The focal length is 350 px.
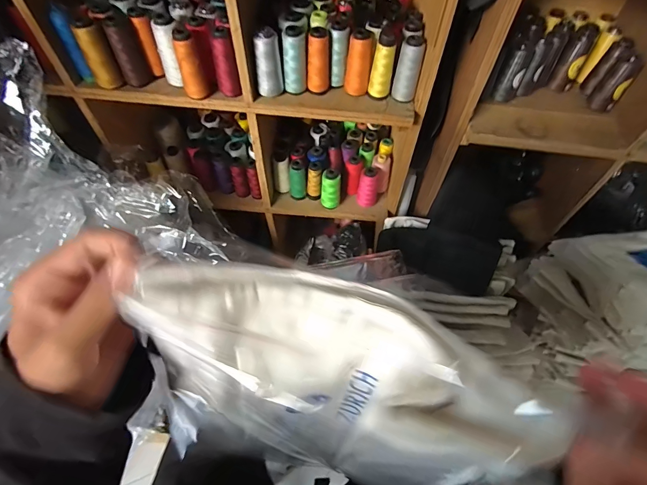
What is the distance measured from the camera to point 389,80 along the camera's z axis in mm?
710

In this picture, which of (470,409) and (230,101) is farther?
(230,101)

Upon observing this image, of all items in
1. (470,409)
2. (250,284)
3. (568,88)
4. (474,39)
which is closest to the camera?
(470,409)

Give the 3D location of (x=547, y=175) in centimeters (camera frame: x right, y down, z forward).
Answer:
(62.7, -18.5, 96.8)

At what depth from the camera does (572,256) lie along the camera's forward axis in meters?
0.815

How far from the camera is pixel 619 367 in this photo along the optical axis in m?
0.772

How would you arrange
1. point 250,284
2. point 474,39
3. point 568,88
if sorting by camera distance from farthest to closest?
point 568,88 > point 474,39 > point 250,284

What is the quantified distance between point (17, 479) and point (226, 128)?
2.950 ft

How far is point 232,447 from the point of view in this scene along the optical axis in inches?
13.07

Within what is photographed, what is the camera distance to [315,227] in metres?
1.281

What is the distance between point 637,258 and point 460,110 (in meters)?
0.523

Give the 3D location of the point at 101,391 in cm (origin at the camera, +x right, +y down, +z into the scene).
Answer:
(-13.7, 9.2, 22.1)

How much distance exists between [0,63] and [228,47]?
0.350m

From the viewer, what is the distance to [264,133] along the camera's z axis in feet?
2.586

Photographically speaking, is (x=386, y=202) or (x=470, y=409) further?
(x=386, y=202)

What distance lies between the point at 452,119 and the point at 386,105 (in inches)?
6.21

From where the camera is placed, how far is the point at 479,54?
63.3 centimetres

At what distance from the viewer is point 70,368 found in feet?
0.605

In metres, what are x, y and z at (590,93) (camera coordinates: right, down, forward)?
(0.587, -0.325, 0.766)

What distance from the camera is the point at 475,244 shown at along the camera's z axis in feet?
2.731

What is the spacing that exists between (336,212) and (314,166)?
0.444 ft

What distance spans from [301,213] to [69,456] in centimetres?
81.0

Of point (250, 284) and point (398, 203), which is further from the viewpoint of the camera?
point (398, 203)
